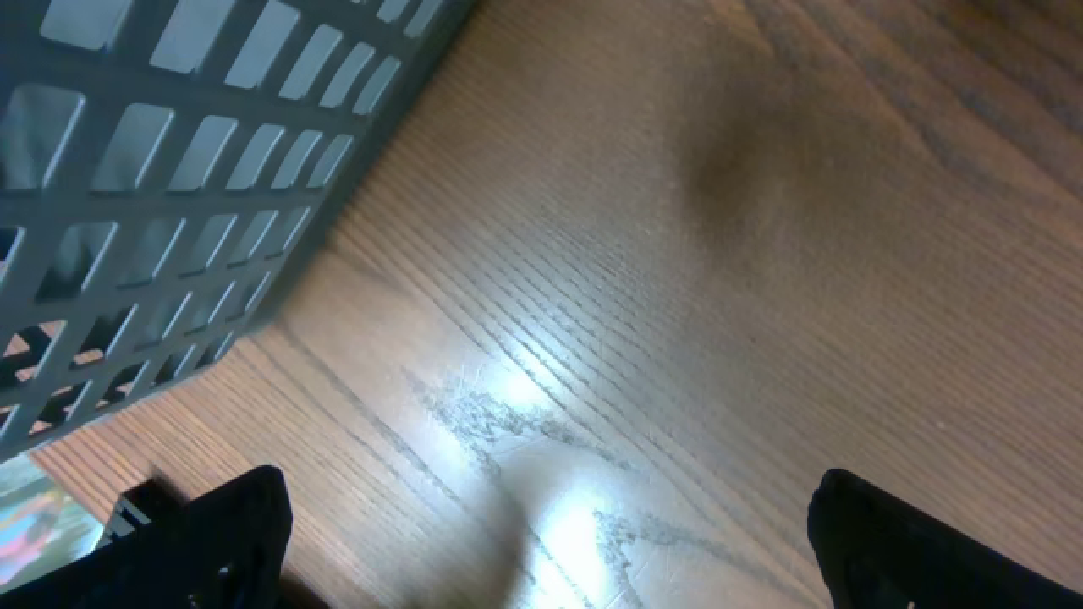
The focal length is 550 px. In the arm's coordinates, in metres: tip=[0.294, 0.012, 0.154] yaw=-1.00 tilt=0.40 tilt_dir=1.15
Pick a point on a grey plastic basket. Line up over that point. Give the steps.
Grey plastic basket: pixel (200, 115)
Going straight down, the gripper lands at: (624, 335)
Offset right in the picture ≈ -0.103 m
Offset up in the picture ≈ 0.076 m
Picture right, in the arm's axes = (cos(yaw), sin(yaw)) = (cos(-1.00), sin(-1.00)) = (0.540, -0.841)
Picture up, in the arm's axes = (-sin(yaw), cos(yaw)) = (0.841, 0.540)
Move = offset right × picture right + offset up × picture up = -0.103 × (0.540, -0.841) + 0.076 × (0.841, 0.540) = (0.008, 0.128) m
New position = tip + move = (0.294, 0.012) + (0.008, 0.128) = (0.302, 0.140) m
Distance to move = √(0.008² + 0.128²) = 0.128 m
Already lined up (within 0.02 m)? 0.128 ≥ 0.02, so no
